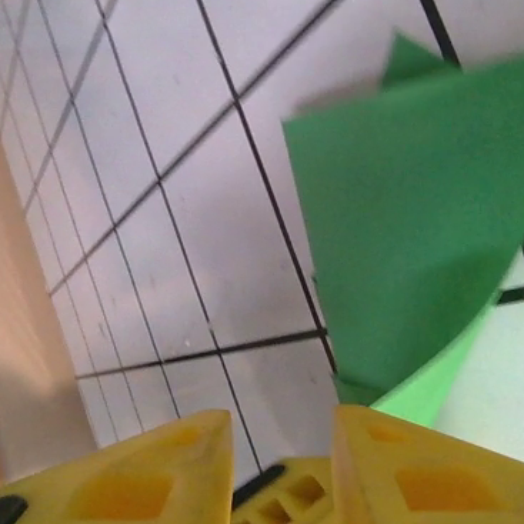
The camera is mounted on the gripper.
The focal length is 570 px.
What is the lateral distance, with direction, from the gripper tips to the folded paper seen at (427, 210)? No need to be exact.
44 mm right, approximately.
